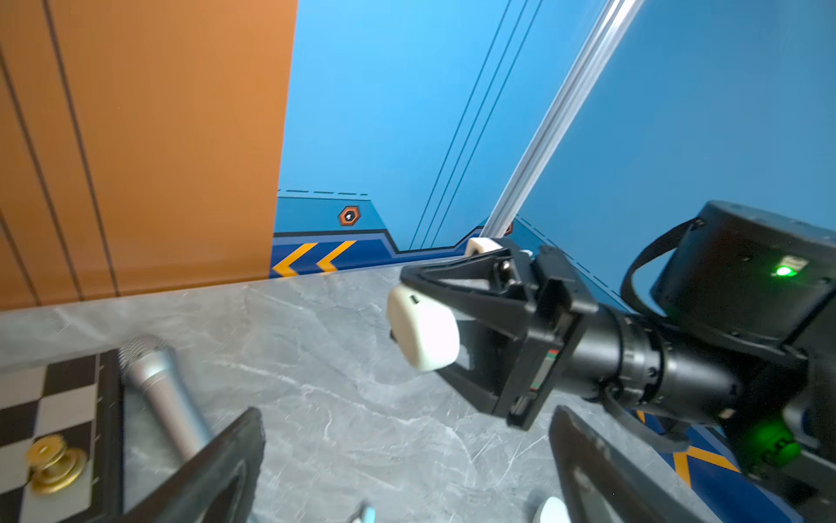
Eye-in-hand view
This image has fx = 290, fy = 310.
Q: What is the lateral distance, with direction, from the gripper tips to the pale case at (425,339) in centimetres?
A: 1.2 cm right.
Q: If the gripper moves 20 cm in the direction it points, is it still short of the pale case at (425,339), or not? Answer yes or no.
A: No.
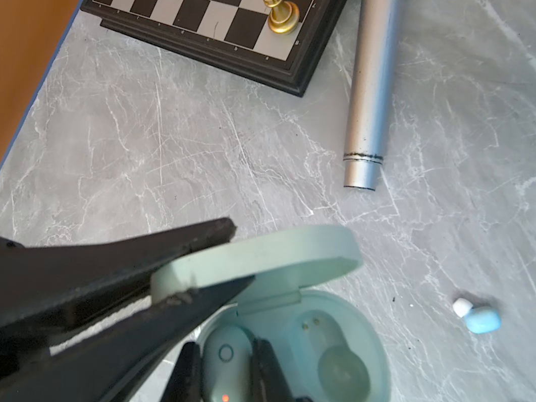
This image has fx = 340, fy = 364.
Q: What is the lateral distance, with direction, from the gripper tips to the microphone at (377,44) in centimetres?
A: 12.8 cm right.
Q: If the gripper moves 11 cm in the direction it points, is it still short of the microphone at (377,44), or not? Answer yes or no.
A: Yes.
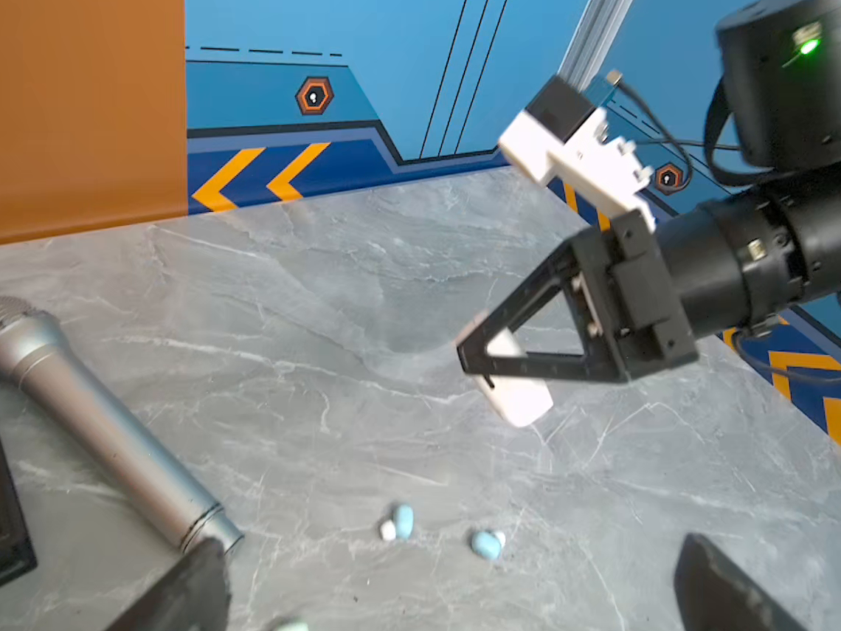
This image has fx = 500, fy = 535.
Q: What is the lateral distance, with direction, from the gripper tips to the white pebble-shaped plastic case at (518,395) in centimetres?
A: 3.5 cm right.
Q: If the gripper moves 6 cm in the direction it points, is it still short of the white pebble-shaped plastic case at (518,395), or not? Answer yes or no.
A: Yes.
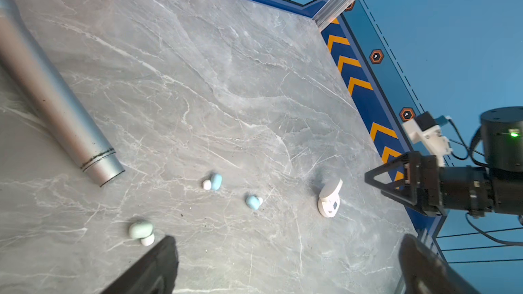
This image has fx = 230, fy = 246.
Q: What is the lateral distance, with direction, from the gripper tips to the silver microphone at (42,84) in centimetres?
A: 23.4 cm left.
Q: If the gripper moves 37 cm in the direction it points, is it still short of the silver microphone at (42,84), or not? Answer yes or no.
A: No.
